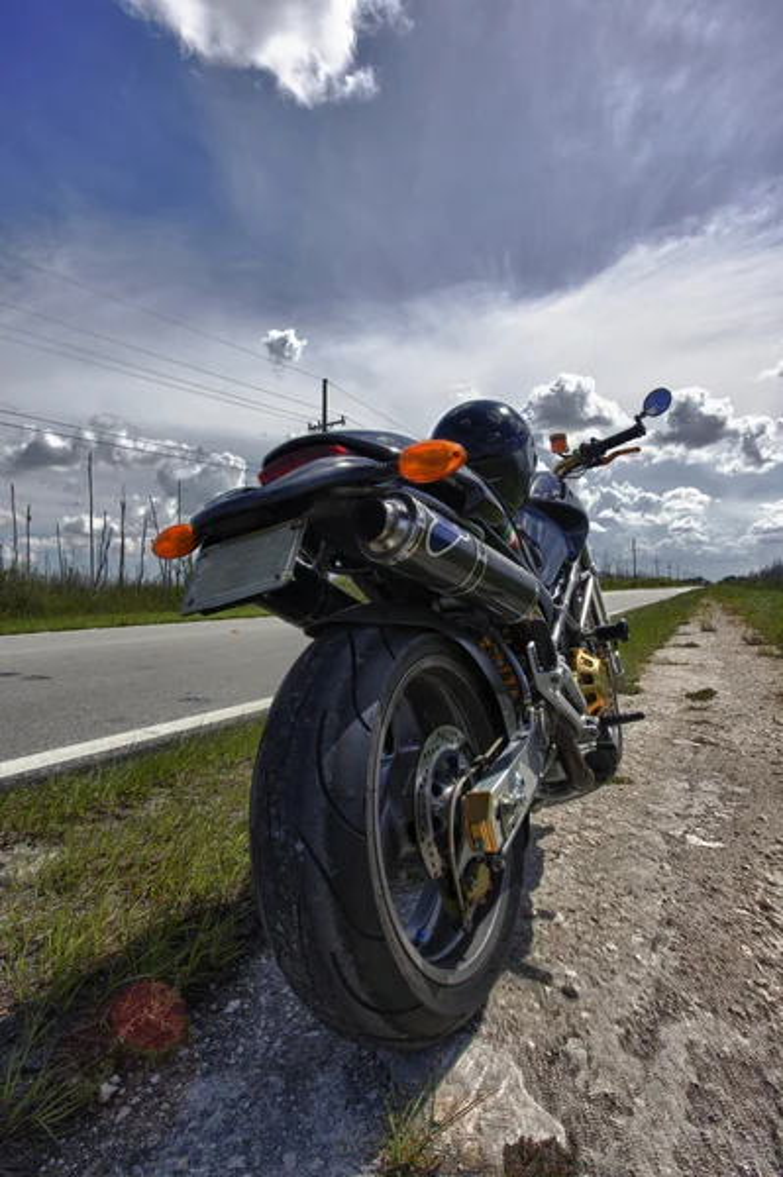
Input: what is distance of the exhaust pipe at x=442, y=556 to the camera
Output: 122.5 centimeters
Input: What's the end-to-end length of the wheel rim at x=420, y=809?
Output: 49.1 centimeters
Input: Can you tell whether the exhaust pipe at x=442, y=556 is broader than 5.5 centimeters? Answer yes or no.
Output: yes
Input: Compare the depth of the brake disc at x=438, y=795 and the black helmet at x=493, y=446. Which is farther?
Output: the black helmet
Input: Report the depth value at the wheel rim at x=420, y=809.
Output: 125.6 centimeters
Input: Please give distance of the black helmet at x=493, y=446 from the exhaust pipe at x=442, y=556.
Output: 66.1 centimeters
